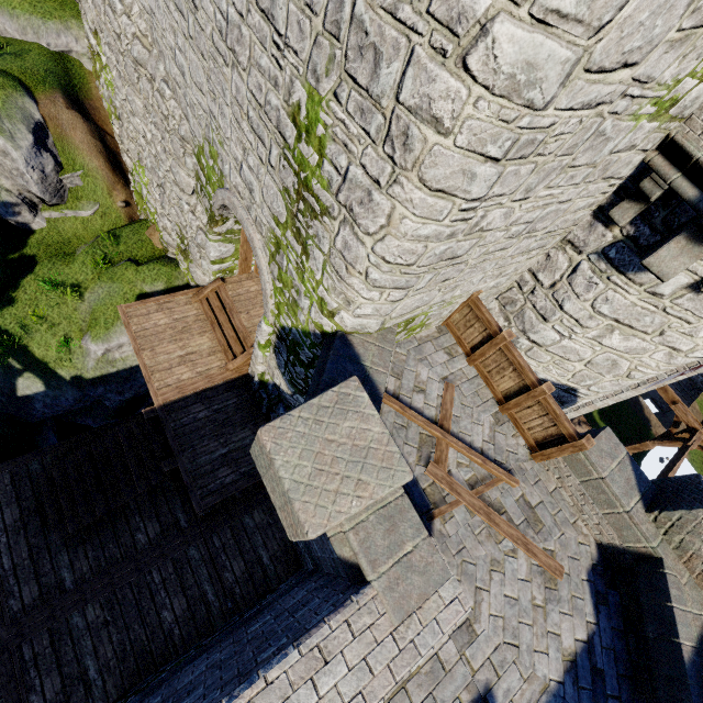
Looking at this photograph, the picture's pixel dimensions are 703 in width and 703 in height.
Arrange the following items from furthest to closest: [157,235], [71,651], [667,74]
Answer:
[157,235] > [71,651] > [667,74]

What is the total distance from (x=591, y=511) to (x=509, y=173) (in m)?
6.31

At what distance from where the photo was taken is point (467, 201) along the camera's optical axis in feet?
11.8

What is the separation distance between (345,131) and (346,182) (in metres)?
0.52

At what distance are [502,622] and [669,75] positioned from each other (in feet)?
23.8

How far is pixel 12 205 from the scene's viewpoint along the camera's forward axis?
1010 cm

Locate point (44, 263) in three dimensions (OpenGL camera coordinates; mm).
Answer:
(-9437, 2718, -10805)

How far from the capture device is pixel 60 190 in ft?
35.0

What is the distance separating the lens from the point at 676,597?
17.9 feet

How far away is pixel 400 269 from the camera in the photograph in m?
4.45

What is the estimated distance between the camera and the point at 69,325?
10.8 meters

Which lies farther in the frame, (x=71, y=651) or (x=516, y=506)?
(x=71, y=651)

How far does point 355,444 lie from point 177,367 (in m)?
7.33

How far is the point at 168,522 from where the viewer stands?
9.59 meters

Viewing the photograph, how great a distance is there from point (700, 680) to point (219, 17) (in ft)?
39.4

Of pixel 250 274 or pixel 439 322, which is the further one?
pixel 250 274

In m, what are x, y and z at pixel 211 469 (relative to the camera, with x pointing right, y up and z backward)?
(-3.46, -2.92, -8.69)

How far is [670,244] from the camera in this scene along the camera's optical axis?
17.3 ft

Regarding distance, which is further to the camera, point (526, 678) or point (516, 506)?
point (516, 506)

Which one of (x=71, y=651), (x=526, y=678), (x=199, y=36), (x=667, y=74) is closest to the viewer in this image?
(x=667, y=74)

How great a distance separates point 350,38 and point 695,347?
8304mm

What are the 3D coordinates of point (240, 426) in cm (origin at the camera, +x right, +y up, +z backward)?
(-297, -201, -937)

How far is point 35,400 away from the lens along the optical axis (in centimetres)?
1077
